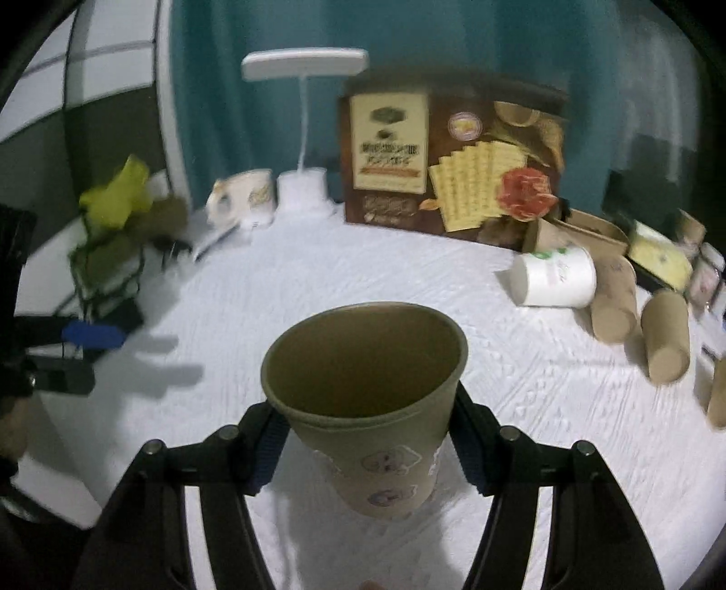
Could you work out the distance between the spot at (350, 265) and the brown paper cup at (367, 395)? Looks like 23.7 centimeters.
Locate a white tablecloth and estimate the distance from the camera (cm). (522, 409), 17.6 centimeters
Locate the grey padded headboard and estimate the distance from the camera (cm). The camera can't see the grey padded headboard from here.
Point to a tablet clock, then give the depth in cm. I'd need a view that shows the tablet clock, and this one doesn't.
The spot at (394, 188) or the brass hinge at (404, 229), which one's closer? I can't find the brass hinge in this picture.
